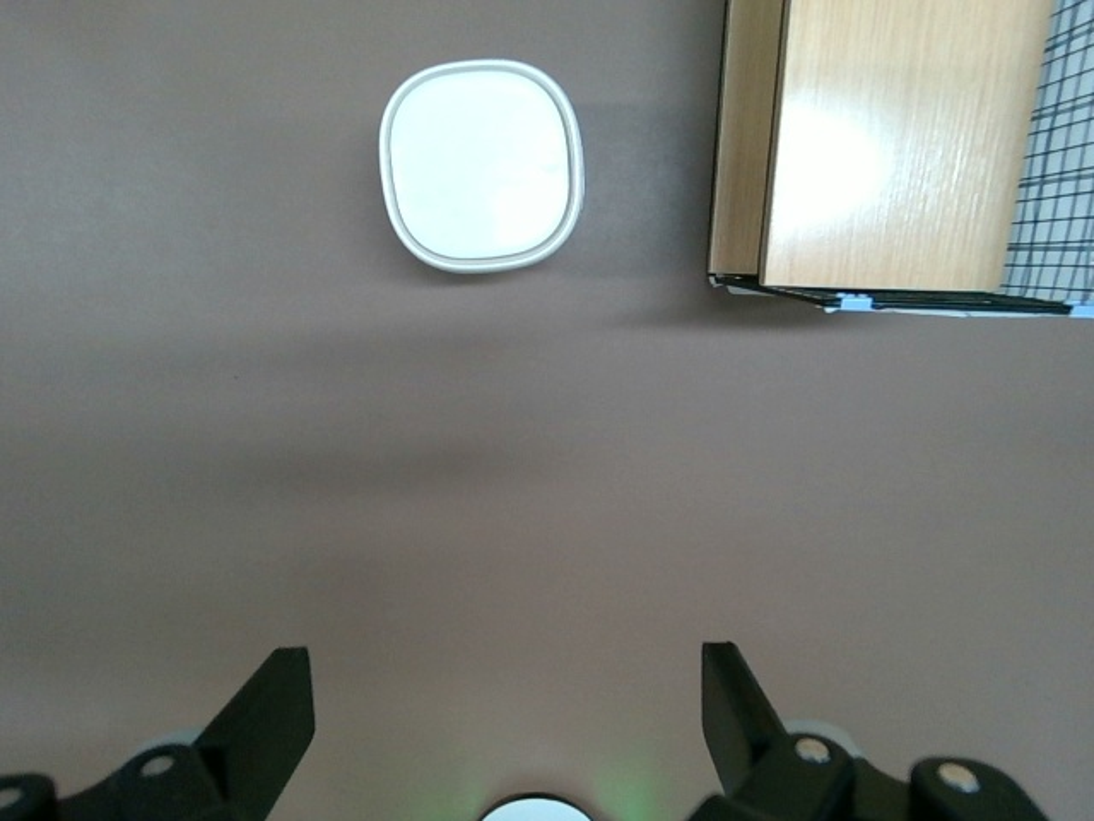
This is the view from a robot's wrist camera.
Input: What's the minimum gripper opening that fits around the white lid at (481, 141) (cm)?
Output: 13.1 centimetres
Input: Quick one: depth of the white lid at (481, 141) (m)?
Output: 0.422 metres
